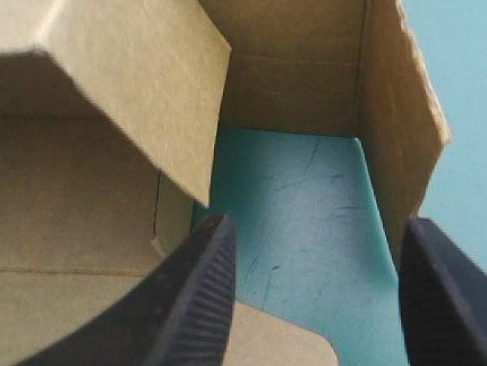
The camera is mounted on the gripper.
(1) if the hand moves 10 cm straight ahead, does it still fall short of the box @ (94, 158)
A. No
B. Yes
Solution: B
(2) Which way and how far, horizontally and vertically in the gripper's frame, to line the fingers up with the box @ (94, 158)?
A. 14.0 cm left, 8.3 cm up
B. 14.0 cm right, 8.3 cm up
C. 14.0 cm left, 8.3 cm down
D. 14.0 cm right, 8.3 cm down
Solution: C
